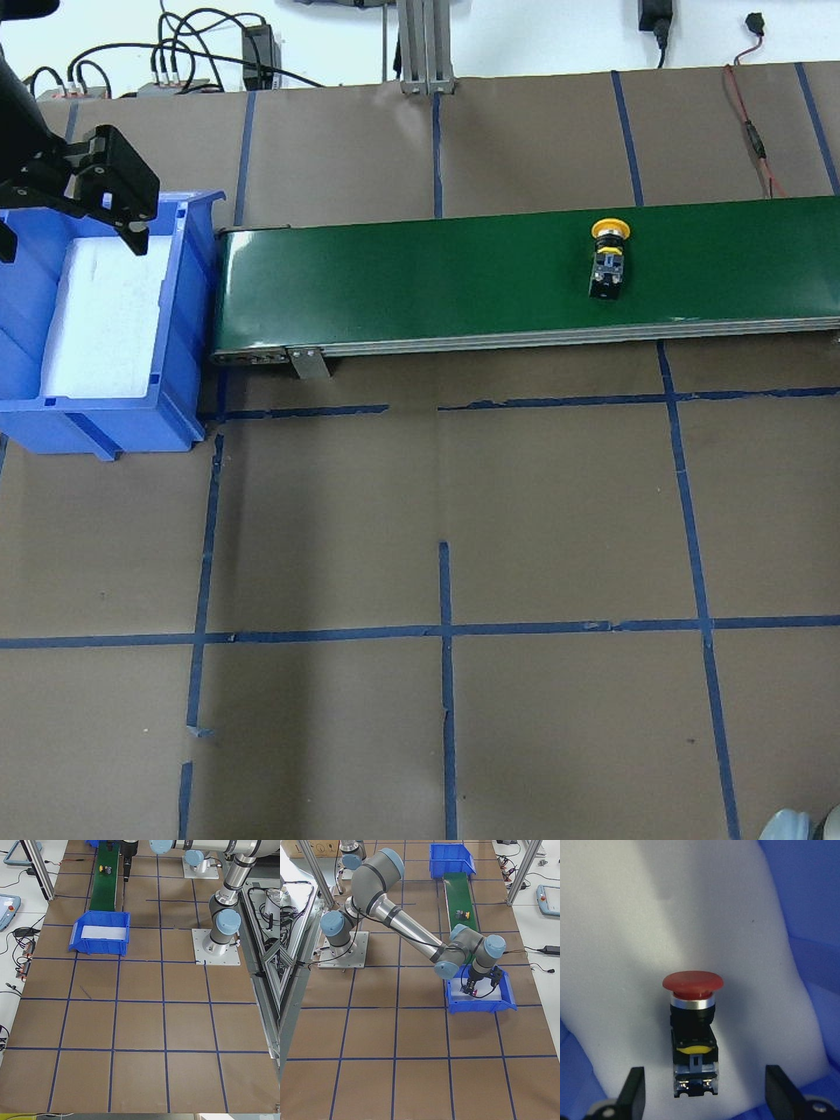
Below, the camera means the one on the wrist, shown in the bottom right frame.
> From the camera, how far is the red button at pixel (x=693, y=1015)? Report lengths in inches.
6.6 inches.
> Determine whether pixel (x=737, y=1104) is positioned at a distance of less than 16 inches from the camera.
Yes.
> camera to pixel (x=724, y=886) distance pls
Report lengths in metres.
0.182 metres.
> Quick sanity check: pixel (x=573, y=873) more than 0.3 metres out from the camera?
No.
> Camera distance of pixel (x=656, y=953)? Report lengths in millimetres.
188 millimetres.
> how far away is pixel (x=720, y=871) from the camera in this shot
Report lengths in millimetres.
179 millimetres.
